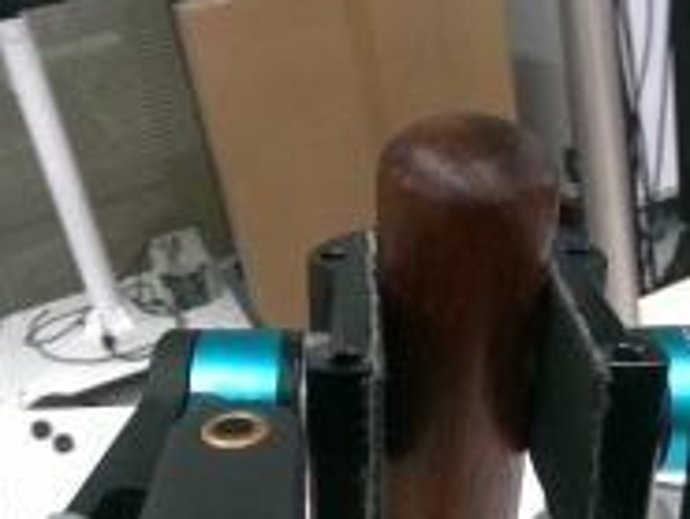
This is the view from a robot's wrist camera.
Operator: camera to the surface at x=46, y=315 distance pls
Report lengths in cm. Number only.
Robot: 260.6
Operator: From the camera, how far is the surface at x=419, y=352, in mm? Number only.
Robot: 95
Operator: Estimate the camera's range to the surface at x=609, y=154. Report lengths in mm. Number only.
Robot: 332
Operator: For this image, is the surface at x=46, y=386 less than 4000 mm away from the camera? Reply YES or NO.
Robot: YES
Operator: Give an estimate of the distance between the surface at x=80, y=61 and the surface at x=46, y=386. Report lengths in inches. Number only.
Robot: 39.9
